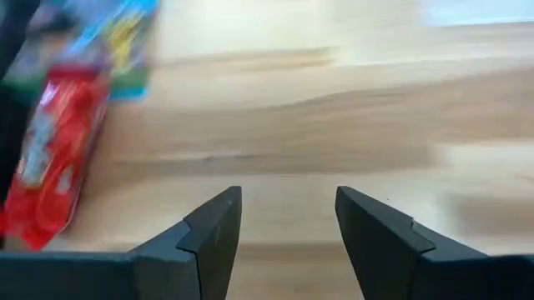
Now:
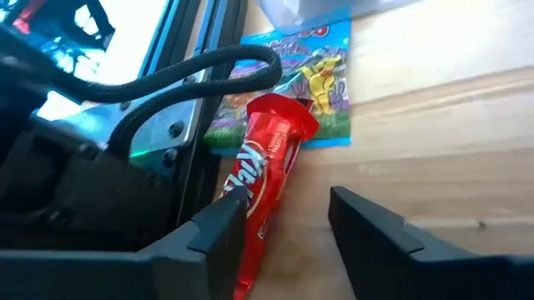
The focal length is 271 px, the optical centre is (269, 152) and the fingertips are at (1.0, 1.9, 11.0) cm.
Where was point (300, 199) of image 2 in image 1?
[106, 141]
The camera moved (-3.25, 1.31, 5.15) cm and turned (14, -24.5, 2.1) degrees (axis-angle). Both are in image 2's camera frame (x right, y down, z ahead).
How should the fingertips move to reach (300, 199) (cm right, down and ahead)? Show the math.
Match in image 1: (106, 141)
Lens distortion: small
With the camera's turn undone = (106, 141) rotated by (-14, 24.5, -2.1) degrees = (238, 209)
Parallax in x = 238 − 300 = -62 px
Pixels from centre = 238 − 269 = -31 px
Depth = (focal length × move right − pixels from centre × move ahead) / parallax = (271 × (-3.25) − (-31) × 5.15) / (-62) = (-880.75 − (-159.65)) / (-62) = -721.1 / (-62) = 11.6 cm
Right of the camera = (x − centre x) × depth / focal length = (300 − 269) × 11.6 / 271 = 1.3 cm
Down from the camera = (y − centre y) × depth / focal length = (199 − 152) × 11.6 / 271 = 2.0 cm
From the fingertips = (right, down, depth) − fingertips = (1.3, 2.0, 11.6) − (1.0, 1.9, 11.0) = (0.3, 0.1, 0.6) cm
Between the fingers? maybe
